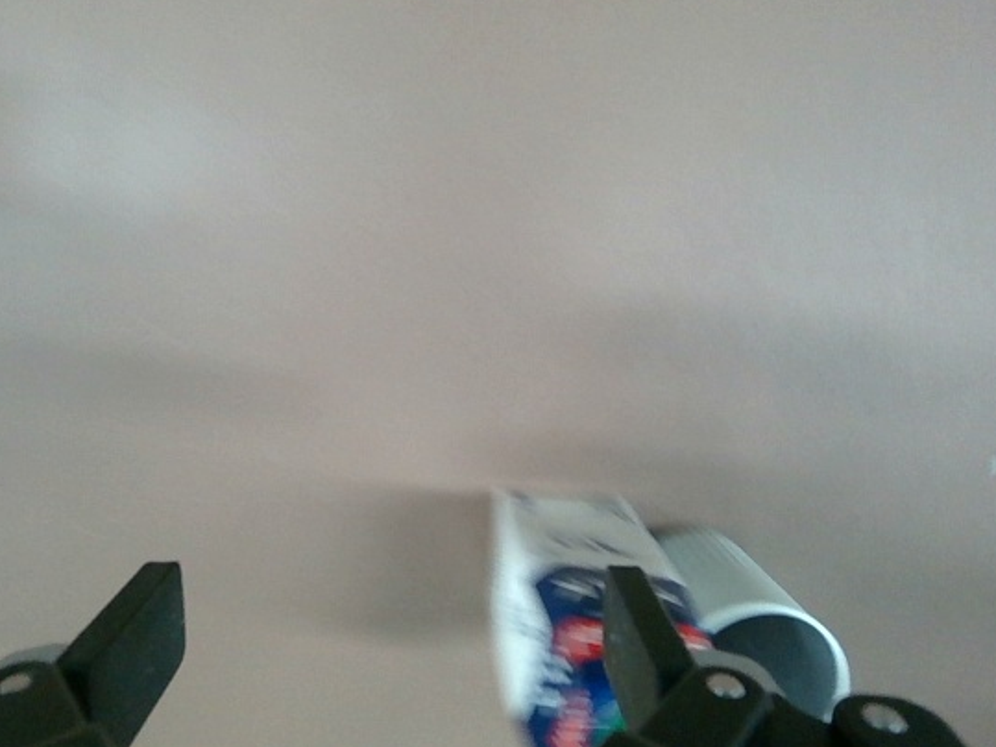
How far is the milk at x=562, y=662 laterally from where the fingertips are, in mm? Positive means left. -59
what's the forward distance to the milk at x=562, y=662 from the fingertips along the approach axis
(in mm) 107
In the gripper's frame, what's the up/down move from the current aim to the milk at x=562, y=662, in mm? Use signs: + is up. -74
